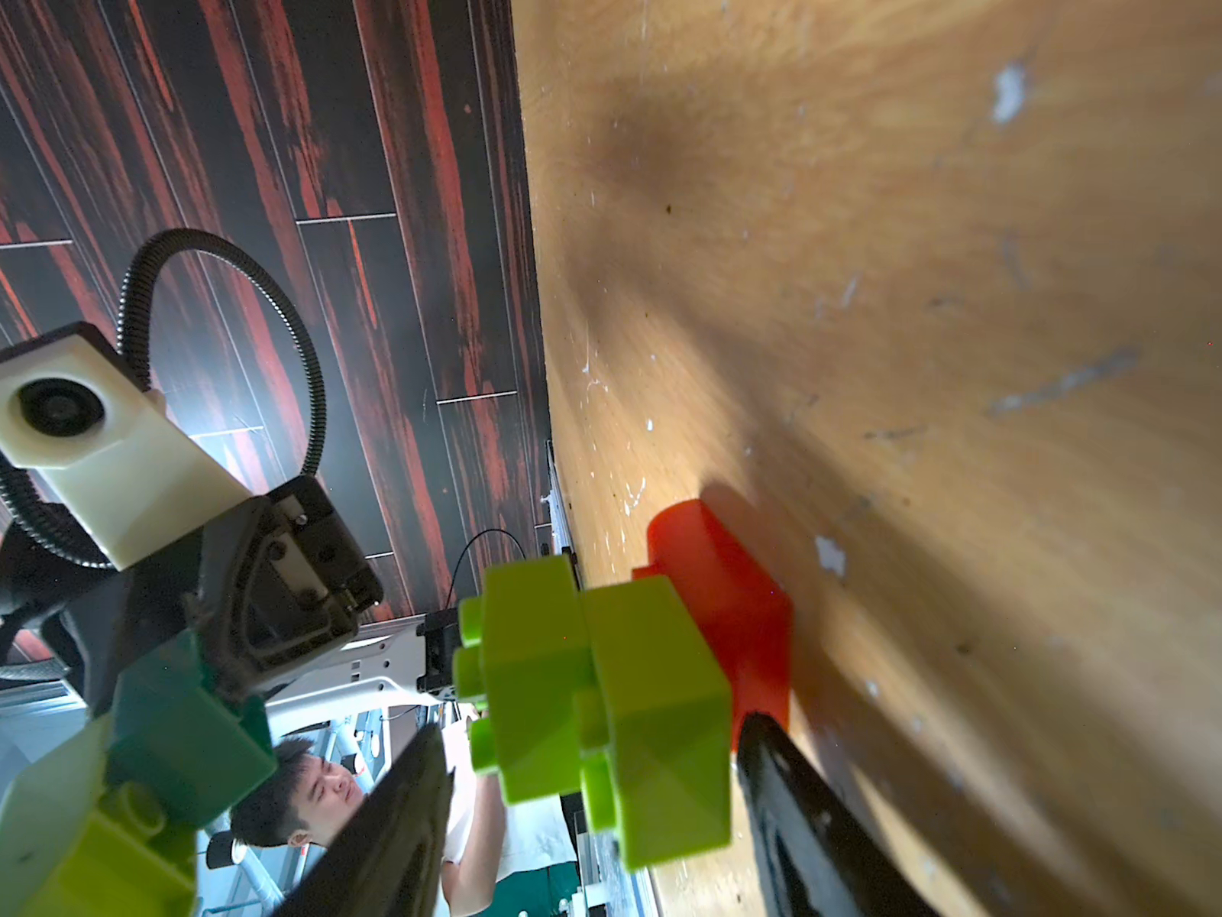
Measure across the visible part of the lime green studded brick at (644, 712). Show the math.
Real size ≈ 4.1 cm
Endpoints: (487, 711), (731, 714)
Apparent size = √((731 - 487)² + (714 - 711)²) = 244 px
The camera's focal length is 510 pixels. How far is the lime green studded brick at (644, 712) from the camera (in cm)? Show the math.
Distance = focal length × real size / apparent size = 510 × 4.1 / 244 = 8.6 cm
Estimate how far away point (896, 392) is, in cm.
6.1
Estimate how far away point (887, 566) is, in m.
0.067
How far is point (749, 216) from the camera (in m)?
0.090
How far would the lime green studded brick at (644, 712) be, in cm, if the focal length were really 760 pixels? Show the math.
Distance = focal length × real size / apparent size = 760 × 4.1 / 244 = 12.8 cm
